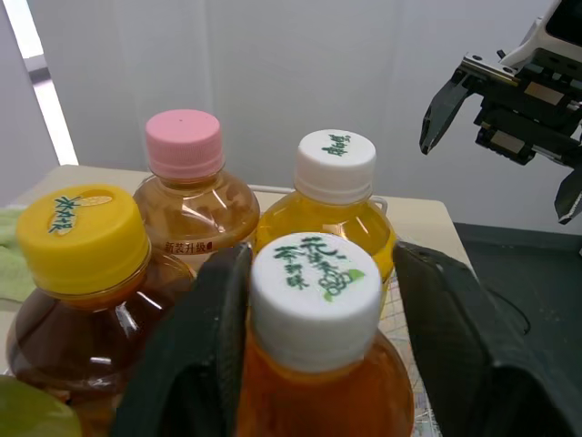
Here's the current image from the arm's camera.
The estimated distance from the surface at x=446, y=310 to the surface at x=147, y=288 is 0.09 metres.
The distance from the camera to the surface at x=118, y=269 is 0.10 metres.
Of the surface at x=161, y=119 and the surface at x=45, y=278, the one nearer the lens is the surface at x=45, y=278.
